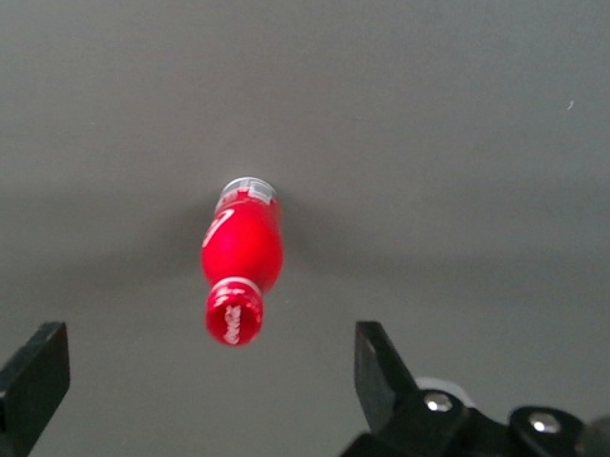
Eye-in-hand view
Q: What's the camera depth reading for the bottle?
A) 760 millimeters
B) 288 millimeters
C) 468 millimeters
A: B
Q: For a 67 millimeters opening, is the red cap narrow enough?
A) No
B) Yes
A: B
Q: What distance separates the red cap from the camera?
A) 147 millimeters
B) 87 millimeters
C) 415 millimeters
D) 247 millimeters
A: D
